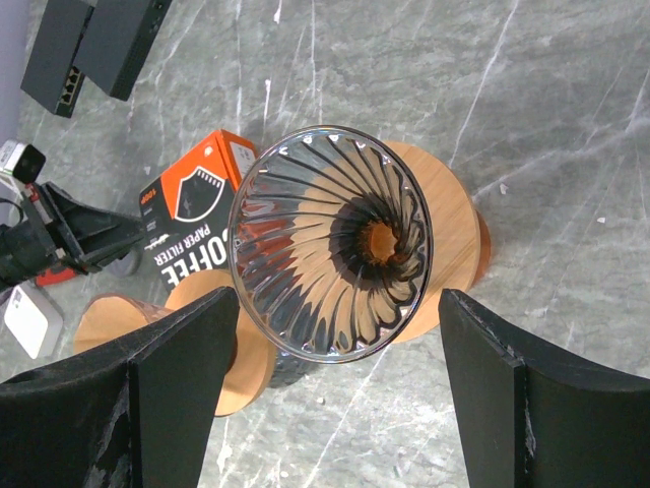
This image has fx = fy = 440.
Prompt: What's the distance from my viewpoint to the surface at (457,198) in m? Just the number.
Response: 0.238

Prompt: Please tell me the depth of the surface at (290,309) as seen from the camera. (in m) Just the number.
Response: 0.229

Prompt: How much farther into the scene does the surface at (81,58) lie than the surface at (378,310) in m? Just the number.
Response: 0.397

